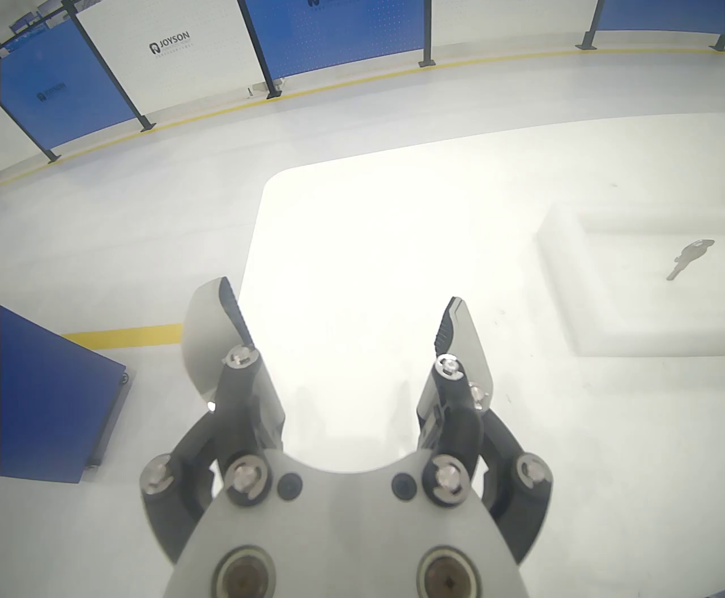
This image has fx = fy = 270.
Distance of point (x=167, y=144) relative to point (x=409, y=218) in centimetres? 295cm
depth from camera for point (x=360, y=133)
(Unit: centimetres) 187cm
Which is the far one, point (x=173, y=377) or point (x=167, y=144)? point (x=167, y=144)
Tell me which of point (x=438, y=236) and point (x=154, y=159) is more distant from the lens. point (x=154, y=159)
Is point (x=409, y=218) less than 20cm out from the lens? no
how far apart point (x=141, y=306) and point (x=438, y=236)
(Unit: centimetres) 149cm
